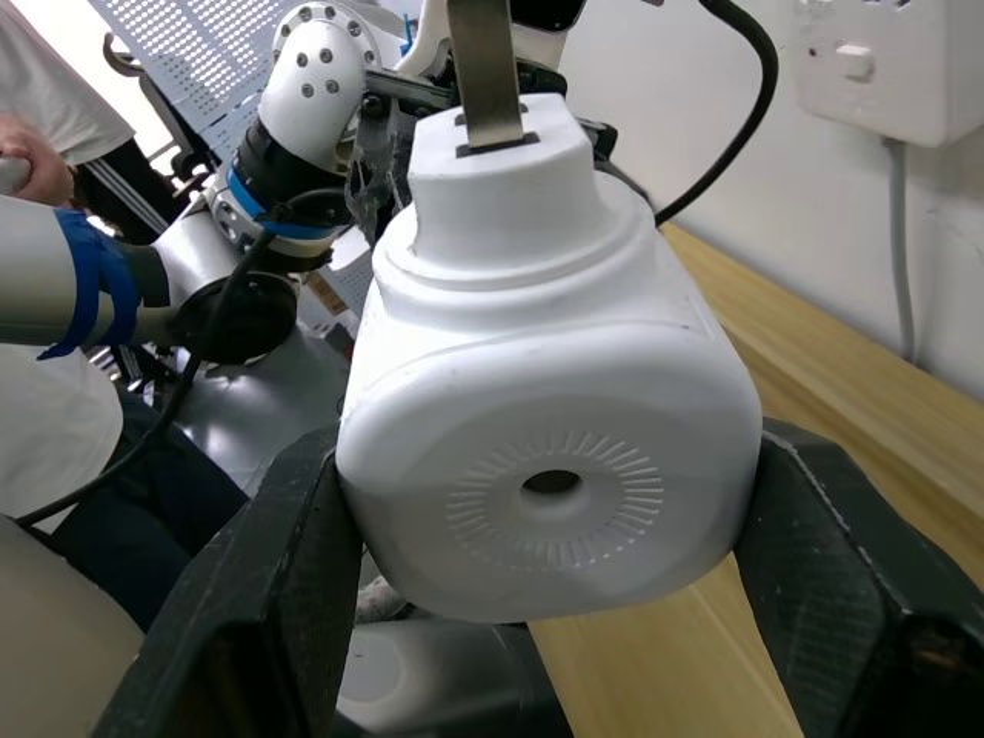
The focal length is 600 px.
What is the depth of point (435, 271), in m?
0.07
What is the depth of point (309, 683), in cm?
6.7
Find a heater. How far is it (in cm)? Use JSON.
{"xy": [548, 383], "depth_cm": 6.9}
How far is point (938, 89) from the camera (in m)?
0.22
